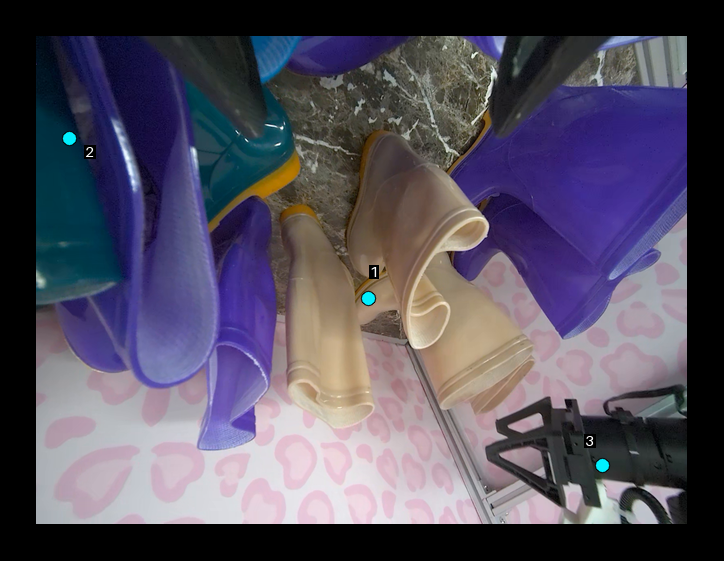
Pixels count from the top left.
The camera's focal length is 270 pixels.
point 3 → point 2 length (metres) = 0.424
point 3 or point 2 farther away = point 3
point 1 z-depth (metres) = 0.559
